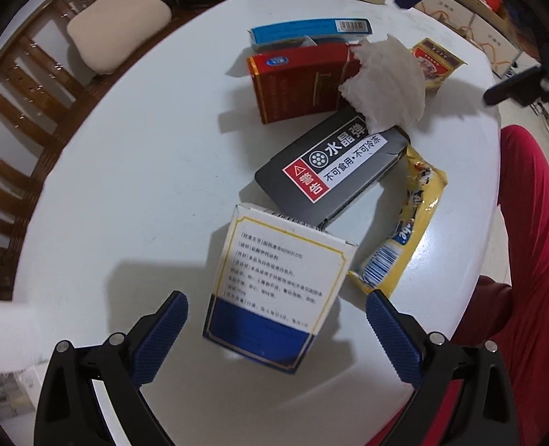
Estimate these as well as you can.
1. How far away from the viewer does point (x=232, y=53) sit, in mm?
190 mm
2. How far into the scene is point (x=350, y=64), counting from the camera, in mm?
114 mm
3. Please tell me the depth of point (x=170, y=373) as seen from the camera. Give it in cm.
12.9 cm
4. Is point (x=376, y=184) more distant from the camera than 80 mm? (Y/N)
Y
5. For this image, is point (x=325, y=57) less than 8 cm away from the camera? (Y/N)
N
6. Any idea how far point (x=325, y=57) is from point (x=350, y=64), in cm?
1.8 cm
